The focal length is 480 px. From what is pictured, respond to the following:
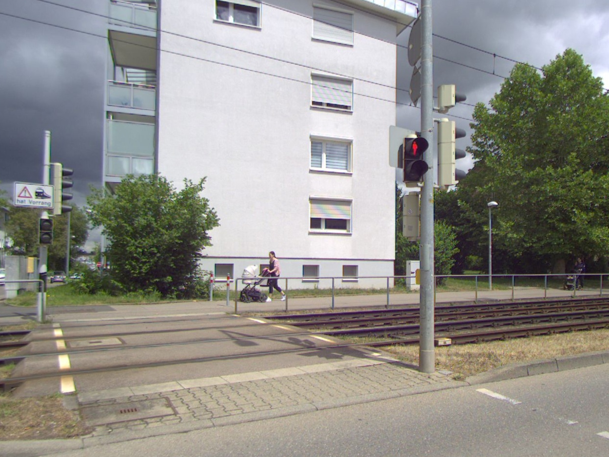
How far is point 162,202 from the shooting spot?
16294 mm

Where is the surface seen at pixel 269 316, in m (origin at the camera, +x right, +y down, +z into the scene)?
(-0.79, 1.95, 11.04)

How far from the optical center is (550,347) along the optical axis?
7.14m

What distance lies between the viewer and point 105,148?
18983mm

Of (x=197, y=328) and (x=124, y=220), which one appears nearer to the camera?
(x=197, y=328)

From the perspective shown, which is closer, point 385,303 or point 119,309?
point 119,309

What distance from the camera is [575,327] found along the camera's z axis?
10.1 m

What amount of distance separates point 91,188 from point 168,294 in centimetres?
481

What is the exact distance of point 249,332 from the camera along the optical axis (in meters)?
8.80

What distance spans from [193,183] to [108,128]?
4039 millimetres

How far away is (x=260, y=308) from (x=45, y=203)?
18.3 feet

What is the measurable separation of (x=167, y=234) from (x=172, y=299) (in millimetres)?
1961

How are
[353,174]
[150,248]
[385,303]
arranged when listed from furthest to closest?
1. [353,174]
2. [150,248]
3. [385,303]

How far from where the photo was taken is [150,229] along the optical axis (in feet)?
53.1

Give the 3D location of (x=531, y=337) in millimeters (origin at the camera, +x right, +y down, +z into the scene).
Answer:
(4162, 1914, 8510)

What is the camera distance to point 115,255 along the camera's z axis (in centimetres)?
1640

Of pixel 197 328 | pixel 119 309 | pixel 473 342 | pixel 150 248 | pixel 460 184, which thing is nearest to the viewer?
pixel 473 342

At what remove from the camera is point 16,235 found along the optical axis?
202ft

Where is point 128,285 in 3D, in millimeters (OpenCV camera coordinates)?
(-5637, 1766, 15745)

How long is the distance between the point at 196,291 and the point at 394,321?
7356 mm

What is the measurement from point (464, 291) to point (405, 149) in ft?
47.9

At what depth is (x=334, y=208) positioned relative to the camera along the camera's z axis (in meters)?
21.3
